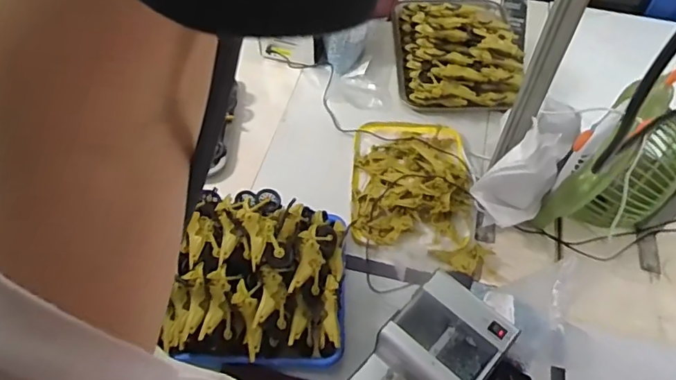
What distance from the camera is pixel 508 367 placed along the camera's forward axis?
702 millimetres

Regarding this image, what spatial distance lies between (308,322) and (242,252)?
13.5 centimetres

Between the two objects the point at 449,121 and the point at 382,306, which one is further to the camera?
the point at 449,121

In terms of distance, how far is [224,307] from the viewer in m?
0.675

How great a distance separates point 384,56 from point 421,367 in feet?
2.270

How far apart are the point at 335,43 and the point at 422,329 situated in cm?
59.5

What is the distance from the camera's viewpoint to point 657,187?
0.707 metres

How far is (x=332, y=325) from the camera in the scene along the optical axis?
69.5 centimetres

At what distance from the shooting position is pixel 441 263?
2.632ft

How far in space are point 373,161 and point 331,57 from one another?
266 mm

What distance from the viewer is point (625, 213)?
72.6cm

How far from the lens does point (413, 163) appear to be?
883 millimetres

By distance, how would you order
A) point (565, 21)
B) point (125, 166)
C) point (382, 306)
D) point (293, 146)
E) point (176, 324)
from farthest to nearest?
point (293, 146)
point (382, 306)
point (176, 324)
point (565, 21)
point (125, 166)

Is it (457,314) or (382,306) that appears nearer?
(457,314)

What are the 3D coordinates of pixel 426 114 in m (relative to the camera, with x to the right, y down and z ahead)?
(0.171, -0.146, 0.980)

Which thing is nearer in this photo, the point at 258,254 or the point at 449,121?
the point at 258,254

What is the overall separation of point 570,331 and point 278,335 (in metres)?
0.413

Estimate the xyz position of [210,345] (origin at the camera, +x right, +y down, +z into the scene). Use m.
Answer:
(-0.170, 0.208, 0.679)

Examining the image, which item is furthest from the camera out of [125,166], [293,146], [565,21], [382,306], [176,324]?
[293,146]

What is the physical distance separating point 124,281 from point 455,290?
0.560 meters

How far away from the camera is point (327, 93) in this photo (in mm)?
1010

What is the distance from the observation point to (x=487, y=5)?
1117 millimetres

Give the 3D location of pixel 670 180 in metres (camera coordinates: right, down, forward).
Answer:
(0.459, -0.013, 0.701)
